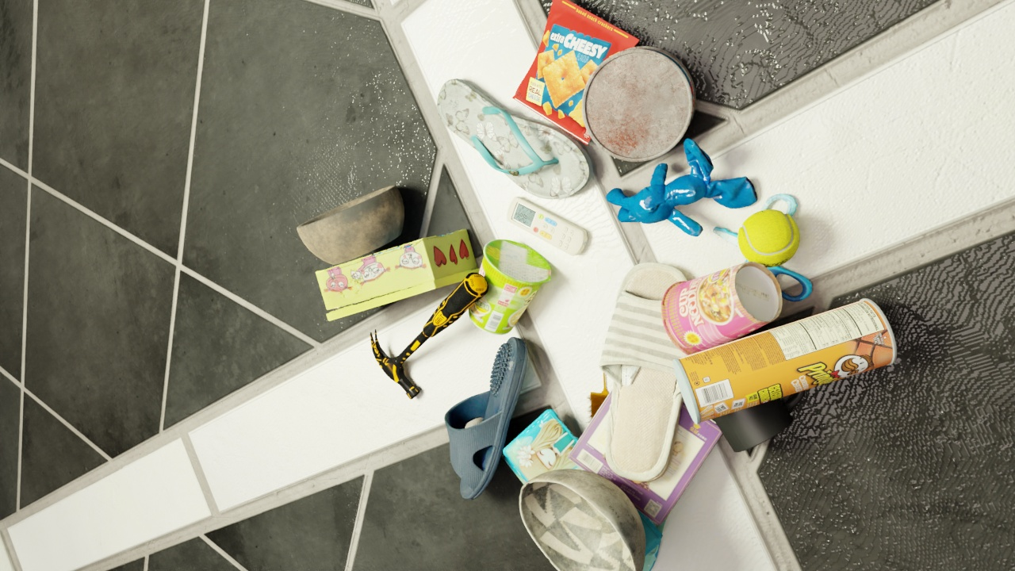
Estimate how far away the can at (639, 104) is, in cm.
87.2
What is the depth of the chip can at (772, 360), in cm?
78.9
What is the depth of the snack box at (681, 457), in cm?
93.1
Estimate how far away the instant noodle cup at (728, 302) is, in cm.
82.9
